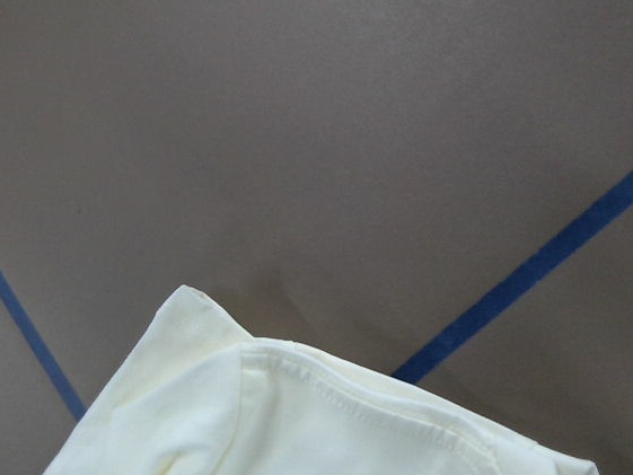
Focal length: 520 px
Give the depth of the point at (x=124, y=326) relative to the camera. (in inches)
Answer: 11.5 in
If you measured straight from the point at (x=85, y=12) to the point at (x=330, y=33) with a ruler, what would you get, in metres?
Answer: 0.159 m
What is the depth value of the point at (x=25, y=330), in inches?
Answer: 12.5 in
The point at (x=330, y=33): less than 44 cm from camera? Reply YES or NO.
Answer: YES
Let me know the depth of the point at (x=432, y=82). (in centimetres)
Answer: 23.6 cm
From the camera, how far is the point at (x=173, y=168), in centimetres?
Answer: 28.5 cm
